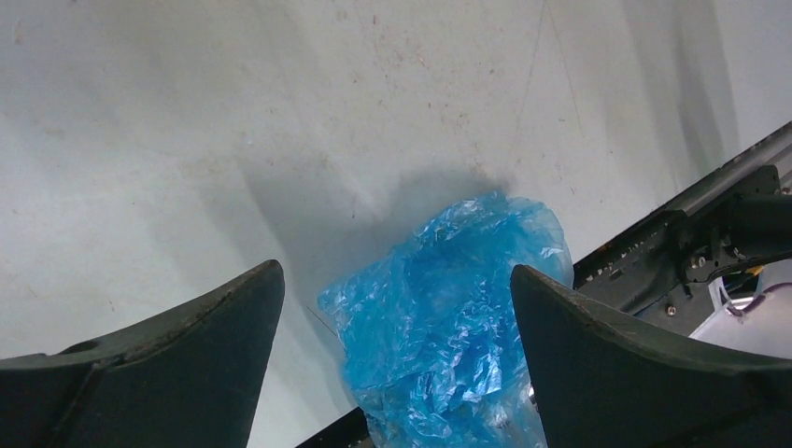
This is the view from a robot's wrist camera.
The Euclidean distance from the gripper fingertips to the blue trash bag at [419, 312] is 7.9 cm.
